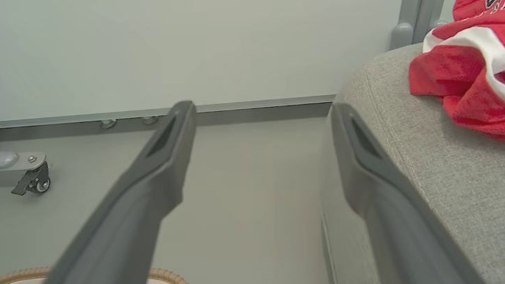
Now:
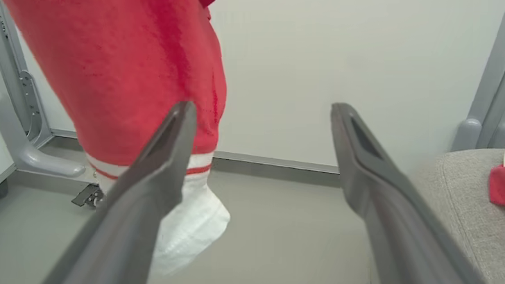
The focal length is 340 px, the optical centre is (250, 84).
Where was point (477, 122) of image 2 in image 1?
[409, 25]
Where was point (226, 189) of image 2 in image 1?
hidden
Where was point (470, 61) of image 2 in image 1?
out of view
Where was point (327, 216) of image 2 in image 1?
[281, 147]
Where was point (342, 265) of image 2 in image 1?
[299, 190]
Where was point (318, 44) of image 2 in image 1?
out of view
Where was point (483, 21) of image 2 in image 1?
out of view
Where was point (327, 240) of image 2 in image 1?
[282, 170]
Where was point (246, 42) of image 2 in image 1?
out of view
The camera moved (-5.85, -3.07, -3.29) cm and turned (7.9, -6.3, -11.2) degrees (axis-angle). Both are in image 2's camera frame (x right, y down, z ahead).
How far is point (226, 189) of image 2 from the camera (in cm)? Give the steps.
In image 1: hidden, so can't triangulate
Estimated depth ≈ 78.7 cm
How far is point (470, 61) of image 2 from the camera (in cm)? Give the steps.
In image 1: out of view, so can't triangulate
Estimated depth ≈ 59.2 cm
